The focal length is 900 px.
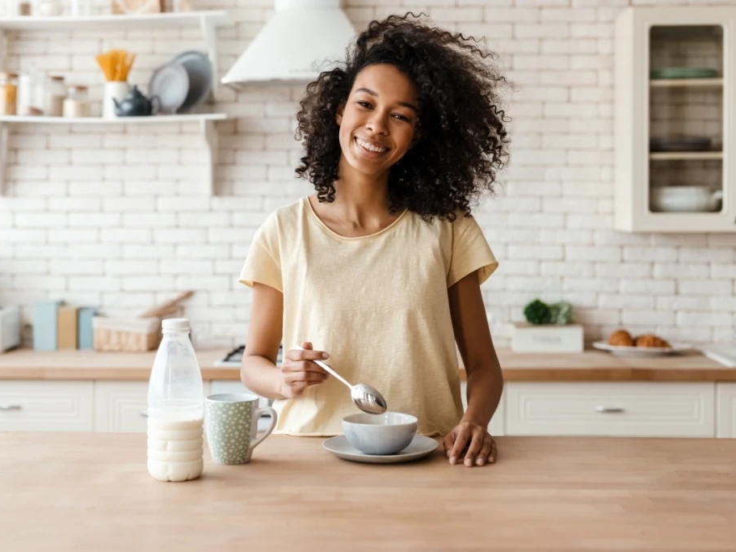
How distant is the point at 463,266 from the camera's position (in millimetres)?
2171

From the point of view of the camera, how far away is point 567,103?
4111 millimetres

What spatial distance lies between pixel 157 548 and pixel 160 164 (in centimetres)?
309

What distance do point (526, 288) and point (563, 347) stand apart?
1.20 feet

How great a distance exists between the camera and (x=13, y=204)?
13.7ft

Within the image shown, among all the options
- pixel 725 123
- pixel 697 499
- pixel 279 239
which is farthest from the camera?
pixel 725 123

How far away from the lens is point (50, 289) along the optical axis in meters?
4.21

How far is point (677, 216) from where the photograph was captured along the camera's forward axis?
12.4 ft

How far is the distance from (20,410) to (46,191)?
110cm

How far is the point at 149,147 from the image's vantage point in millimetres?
4176

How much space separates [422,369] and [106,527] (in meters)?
0.90

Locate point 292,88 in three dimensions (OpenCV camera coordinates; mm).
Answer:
(-345, -852, 4106)

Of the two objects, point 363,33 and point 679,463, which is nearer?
point 679,463

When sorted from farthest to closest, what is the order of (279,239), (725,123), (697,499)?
(725,123), (279,239), (697,499)

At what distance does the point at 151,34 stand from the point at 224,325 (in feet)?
4.50

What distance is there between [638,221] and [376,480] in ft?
8.24

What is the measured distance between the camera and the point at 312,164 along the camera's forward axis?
228 centimetres

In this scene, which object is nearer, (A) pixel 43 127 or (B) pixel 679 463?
(B) pixel 679 463

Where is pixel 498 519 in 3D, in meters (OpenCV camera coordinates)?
(0.21, 0.38, 1.43)

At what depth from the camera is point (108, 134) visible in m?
4.17

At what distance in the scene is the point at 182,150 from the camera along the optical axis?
13.7 ft

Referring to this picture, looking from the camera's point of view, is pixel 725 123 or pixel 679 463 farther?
pixel 725 123

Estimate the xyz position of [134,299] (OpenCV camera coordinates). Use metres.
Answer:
(-1.08, 0.11, 4.19)
